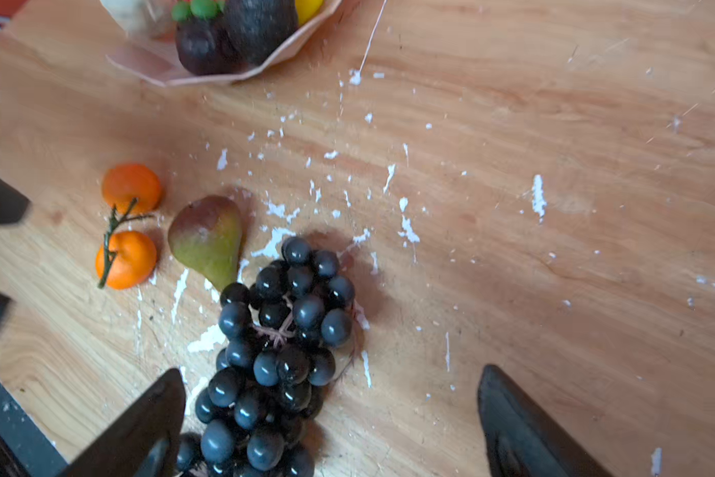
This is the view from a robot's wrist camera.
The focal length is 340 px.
How far ahead of the fingertips is the avocado near 260,4, measured along the gripper's pointing direction?
Roughly 216 mm ahead of the tips.
Is the dark round fruit near 335,328 less than 40 mm away from the gripper tips or not? (yes/no)
No.
Is the avocado near 260,4 positioned to the left or right of the gripper in this frame?
Confirmed: left.
How far is the avocado near 260,4 from the tool's pointing line, up or down, in the wrist camera image?
It's 89 mm up.
